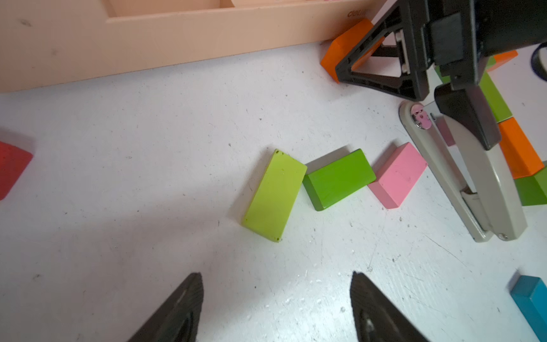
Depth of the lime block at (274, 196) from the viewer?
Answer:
0.155 m
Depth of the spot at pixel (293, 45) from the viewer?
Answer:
0.213 m
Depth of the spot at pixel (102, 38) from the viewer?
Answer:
0.129 m
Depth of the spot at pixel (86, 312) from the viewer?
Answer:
0.124 m
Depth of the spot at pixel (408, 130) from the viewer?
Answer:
0.224 m
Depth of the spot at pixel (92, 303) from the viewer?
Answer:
0.125 m
